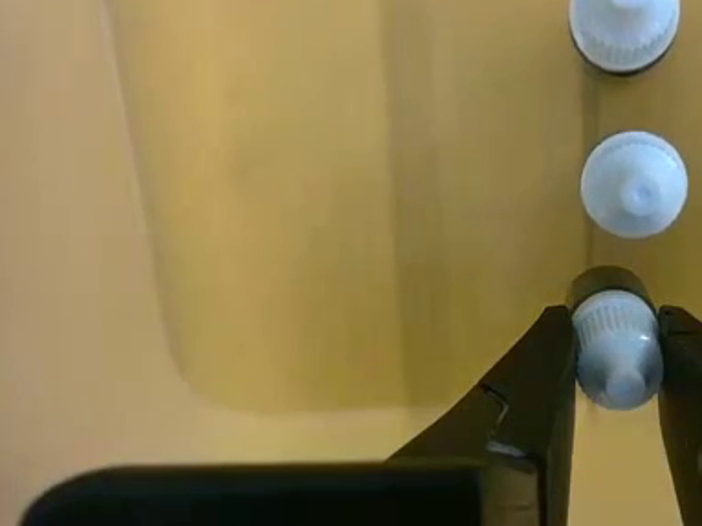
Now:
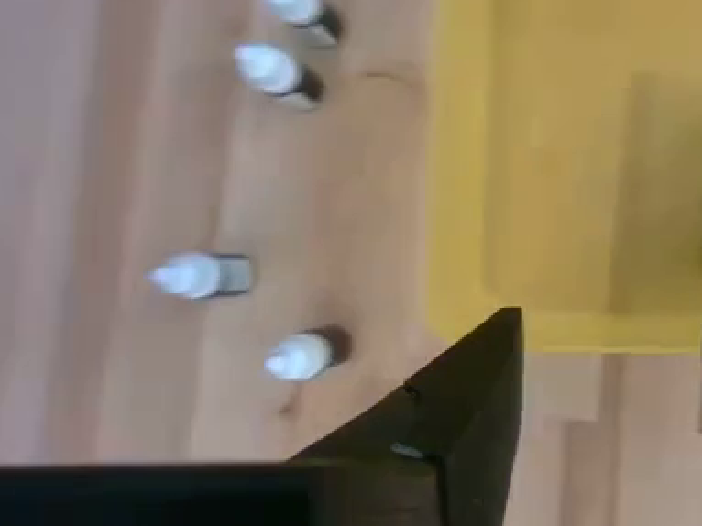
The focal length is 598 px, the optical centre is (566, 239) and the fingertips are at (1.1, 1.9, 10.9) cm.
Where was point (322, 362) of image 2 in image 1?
out of view
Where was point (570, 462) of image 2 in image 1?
out of view
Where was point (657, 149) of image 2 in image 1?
[445, 92]
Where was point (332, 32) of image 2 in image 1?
out of view
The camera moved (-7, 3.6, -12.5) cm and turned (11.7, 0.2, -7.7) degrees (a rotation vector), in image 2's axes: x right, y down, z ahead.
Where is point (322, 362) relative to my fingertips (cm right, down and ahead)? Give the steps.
Match in image 1: out of view, so can't triangulate
Estimated depth ≈ 23.6 cm
Right of the camera = (x − centre x) × depth ÷ focal length = (322 − 566) × 23.6 ÷ 598 = -9.6 cm
Down from the camera = (y − centre y) × depth ÷ focal length = (362 − 239) × 23.6 ÷ 598 = 4.9 cm
From the fingertips = (right, down, depth) − fingertips = (-9.6, 4.9, 23.6) − (1.1, 1.9, 10.9) = (-10.7, 3.0, 12.7) cm
Between the fingers? no
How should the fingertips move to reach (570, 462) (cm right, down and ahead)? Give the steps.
Match in image 1: out of view, so can't triangulate
Estimated depth ≈ 25.8 cm
Right of the camera = (x − centre x) × depth ÷ focal length = (570 − 566) × 25.8 ÷ 598 = 0.2 cm
Down from the camera = (y − centre y) × depth ÷ focal length = (462 − 239) × 25.8 ÷ 598 = 9.6 cm
From the fingertips = (right, down, depth) − fingertips = (0.2, 9.6, 25.8) − (1.1, 1.9, 10.9) = (-0.9, 7.7, 14.9) cm
Between the fingers? no
